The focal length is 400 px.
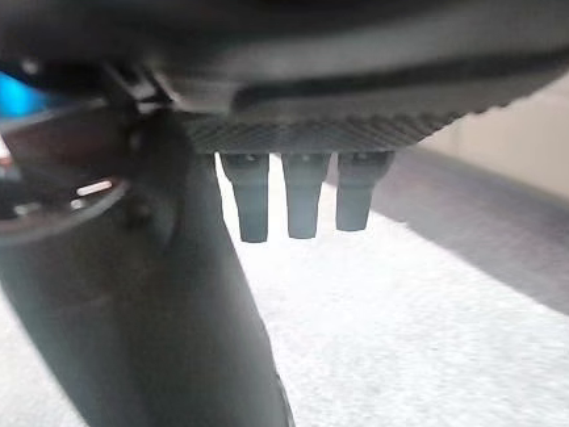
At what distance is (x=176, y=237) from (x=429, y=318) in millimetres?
562

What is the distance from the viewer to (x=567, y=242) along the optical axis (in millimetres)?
598

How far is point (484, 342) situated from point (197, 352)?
539 mm

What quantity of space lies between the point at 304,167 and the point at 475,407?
46.9cm

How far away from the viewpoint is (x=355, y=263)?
68.1cm

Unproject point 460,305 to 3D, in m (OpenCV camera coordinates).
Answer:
(0.249, 0.132, 0.561)

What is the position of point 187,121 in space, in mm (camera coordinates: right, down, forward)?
(-15, -14, 63)

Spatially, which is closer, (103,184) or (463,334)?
(103,184)

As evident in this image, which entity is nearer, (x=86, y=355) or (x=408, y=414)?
(x=86, y=355)

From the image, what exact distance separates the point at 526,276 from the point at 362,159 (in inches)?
22.65

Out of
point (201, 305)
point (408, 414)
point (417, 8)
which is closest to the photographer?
point (417, 8)

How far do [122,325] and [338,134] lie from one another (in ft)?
0.157

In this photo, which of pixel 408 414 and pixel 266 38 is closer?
pixel 266 38

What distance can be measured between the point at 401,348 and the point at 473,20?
0.546 meters

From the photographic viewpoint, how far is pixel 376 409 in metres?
0.476

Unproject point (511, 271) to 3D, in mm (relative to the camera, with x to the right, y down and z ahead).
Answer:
(329, 86, 584)

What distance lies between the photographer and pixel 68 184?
5.8cm

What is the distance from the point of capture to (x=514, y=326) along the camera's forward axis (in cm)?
51.7

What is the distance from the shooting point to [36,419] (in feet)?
1.986

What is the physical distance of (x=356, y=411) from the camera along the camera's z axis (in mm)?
479

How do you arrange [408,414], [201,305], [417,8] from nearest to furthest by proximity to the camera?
[417,8]
[201,305]
[408,414]

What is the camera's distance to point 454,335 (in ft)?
1.731

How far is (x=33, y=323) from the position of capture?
0.059 m
